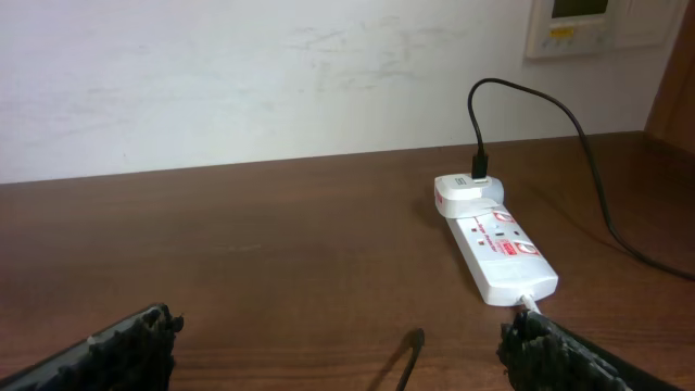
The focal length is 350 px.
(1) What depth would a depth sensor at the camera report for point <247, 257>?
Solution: 39.4 cm.
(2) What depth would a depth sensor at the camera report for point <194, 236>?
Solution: 43.9 cm.
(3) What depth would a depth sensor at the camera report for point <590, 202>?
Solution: 43.7 cm.
